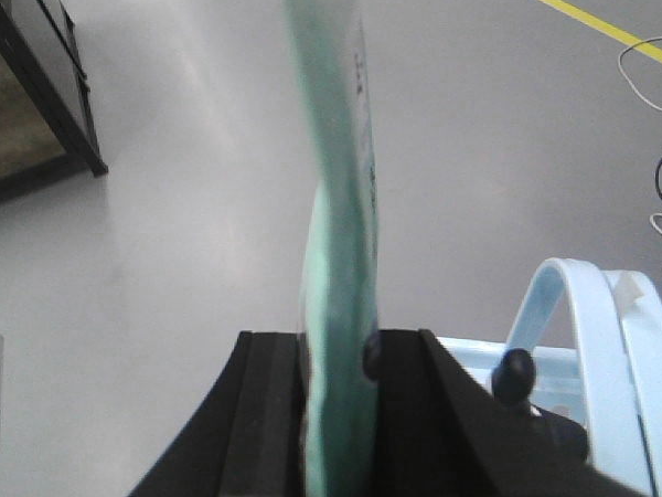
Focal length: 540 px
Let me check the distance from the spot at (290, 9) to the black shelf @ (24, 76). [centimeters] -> 183.2 cm
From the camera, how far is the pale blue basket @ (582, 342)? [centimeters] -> 24.8 cm
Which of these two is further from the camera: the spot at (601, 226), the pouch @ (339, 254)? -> The spot at (601, 226)
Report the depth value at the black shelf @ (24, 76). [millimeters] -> 1590 mm
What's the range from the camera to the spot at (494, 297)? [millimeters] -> 1309 mm
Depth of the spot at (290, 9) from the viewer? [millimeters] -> 62 mm
